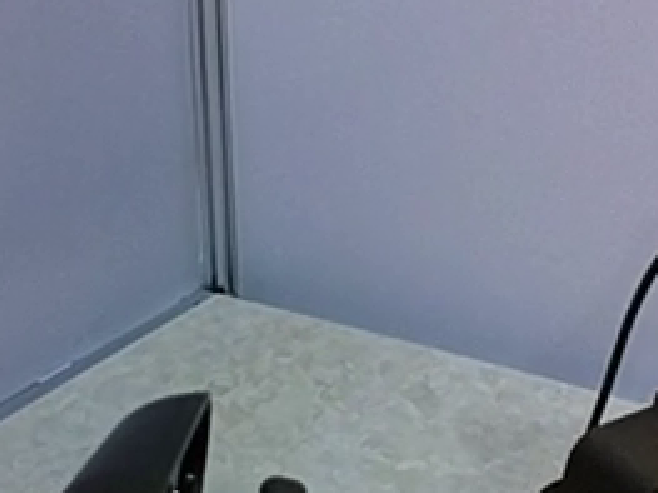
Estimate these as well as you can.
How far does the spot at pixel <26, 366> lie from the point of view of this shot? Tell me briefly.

Depth: 79.2 cm.

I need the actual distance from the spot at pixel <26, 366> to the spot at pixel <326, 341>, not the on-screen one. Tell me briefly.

Around 30.5 cm, point to point.

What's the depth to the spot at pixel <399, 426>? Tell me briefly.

About 72.2 cm.

